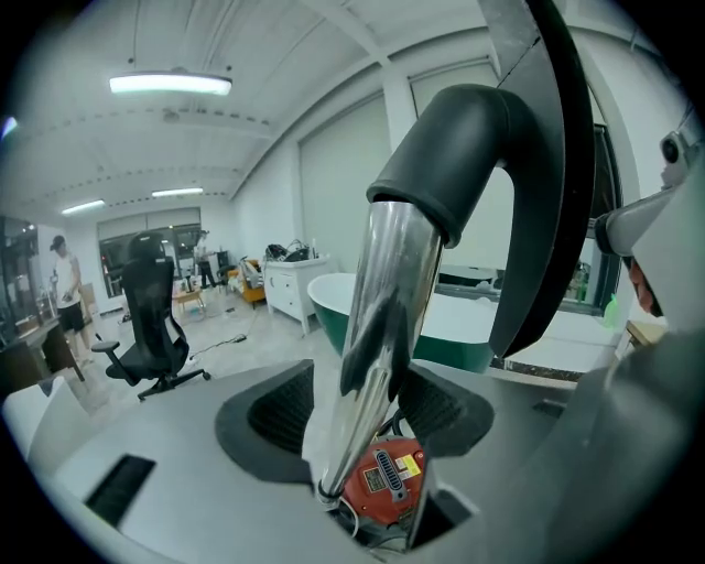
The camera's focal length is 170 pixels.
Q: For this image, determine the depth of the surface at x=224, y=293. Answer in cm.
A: 337.6
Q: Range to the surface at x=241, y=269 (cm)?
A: 262.8
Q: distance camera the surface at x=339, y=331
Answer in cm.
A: 91.7
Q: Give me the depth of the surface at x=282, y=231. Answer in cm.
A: 252.6
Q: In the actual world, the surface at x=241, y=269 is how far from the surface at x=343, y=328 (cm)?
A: 264.1
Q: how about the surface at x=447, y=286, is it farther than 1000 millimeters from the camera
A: yes
